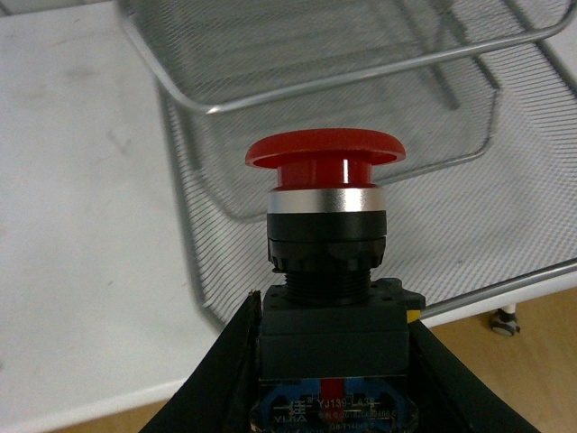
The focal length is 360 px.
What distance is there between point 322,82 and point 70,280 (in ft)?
0.856

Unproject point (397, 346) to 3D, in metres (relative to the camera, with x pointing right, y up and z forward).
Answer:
(0.023, -0.026, 0.074)

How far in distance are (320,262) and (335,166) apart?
0.070 feet

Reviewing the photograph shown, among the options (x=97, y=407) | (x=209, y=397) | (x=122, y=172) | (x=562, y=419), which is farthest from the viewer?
(x=562, y=419)

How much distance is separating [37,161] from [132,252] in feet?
0.494

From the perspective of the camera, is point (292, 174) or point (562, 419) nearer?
point (292, 174)

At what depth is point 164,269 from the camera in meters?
0.302

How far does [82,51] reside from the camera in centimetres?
41.7

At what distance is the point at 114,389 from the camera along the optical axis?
0.265 metres

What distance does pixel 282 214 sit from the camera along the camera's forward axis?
8.1 centimetres

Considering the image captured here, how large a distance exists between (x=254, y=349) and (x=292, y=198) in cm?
3.4

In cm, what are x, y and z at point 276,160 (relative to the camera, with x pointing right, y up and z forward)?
(-0.3, 1.4, 8.2)

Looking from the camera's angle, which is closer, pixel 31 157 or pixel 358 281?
pixel 358 281

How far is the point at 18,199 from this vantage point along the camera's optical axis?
1.099 ft

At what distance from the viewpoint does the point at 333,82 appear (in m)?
0.184

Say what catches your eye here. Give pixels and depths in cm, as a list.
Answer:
- button [325, 149]: 7.6 cm

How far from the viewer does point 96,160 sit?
1.158 feet

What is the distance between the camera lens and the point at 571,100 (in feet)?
0.702
